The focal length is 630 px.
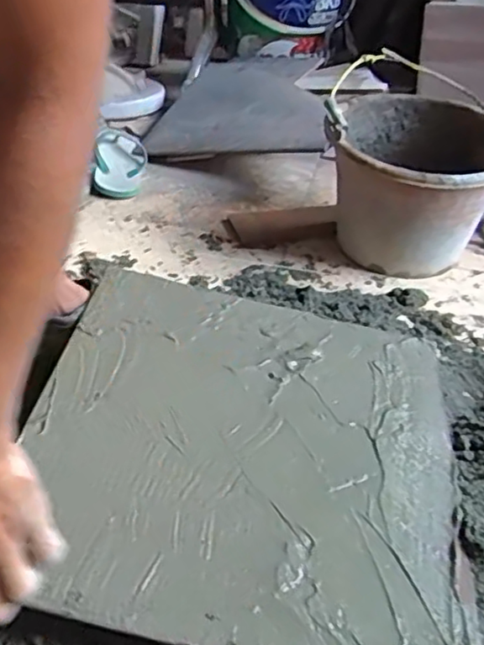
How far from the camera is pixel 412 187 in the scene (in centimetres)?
80.9

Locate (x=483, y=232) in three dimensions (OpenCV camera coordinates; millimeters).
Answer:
(393, -148, 1053)

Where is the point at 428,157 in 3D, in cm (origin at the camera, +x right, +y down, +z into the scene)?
(28.3, -25.2, 97.1)

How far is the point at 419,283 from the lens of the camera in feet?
3.054

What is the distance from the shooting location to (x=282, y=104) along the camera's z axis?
4.241ft

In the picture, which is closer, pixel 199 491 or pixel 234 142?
pixel 199 491

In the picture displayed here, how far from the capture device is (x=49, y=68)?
256mm

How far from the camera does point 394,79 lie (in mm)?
1258

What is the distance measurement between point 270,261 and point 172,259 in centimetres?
15.0

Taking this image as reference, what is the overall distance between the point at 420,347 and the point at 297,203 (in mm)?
480

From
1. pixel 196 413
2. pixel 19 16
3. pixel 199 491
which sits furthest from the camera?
pixel 196 413

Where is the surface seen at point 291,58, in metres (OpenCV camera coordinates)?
(0.114, -0.615, 1.452)

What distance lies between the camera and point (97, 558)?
49.4cm

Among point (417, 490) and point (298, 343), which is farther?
point (298, 343)

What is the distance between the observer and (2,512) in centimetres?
40.7

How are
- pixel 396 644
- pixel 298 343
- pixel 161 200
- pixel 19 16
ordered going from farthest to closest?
1. pixel 161 200
2. pixel 298 343
3. pixel 396 644
4. pixel 19 16

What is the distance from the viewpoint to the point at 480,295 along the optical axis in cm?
92.9

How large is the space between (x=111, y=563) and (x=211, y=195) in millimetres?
784

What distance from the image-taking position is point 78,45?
0.259 m

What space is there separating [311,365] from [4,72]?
494 millimetres

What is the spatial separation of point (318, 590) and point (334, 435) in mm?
160

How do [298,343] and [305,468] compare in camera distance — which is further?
[298,343]

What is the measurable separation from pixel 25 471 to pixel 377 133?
32.03 inches
